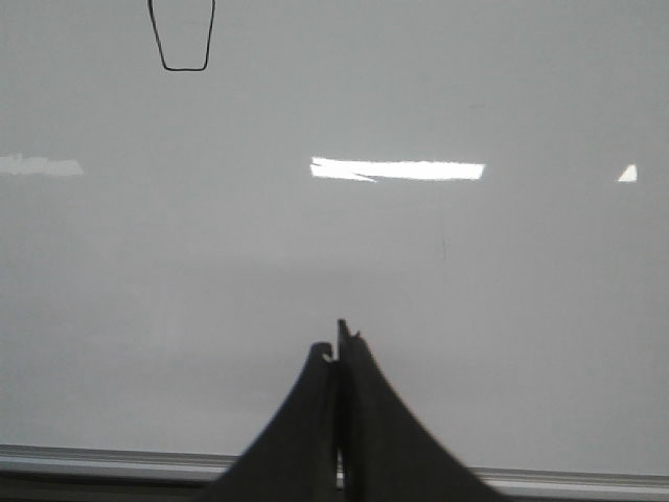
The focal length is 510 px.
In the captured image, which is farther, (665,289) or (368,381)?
(665,289)

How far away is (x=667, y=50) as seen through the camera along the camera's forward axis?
33.9 centimetres

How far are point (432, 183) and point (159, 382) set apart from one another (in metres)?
0.234

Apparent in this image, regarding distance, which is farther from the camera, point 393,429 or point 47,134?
point 47,134

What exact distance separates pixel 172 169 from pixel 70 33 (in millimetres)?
116

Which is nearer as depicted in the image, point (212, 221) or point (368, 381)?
point (368, 381)

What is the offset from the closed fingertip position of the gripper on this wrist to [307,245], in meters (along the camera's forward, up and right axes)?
(0.237, 0.028, -0.019)

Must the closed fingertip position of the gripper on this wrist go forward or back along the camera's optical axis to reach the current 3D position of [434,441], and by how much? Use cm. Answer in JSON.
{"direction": "back", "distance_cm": 4.1}

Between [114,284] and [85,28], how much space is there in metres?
0.176

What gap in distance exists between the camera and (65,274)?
1.193 ft

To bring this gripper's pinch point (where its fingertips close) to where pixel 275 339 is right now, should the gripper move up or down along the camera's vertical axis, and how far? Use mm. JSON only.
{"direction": "down", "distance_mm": 38}

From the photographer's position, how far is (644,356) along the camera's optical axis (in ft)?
1.129

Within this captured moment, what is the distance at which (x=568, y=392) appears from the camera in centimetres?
34.7

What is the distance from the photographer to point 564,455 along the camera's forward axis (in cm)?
34.9

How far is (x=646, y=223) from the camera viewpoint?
1.124 feet

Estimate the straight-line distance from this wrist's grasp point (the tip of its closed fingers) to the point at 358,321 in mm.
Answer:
238

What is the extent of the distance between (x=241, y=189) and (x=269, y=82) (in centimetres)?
7.5

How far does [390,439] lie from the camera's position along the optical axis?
0.074 metres

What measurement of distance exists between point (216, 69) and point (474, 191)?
0.633 feet

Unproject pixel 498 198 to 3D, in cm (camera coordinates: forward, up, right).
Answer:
(34.6, 2.7, 11.2)

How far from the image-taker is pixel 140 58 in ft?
1.161

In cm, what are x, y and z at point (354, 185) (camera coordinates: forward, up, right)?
(35.0, 3.6, 1.6)

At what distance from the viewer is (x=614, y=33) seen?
34.0 cm

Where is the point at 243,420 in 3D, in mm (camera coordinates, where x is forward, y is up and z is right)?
(361, -127, -61)

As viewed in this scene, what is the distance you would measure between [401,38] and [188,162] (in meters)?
0.167
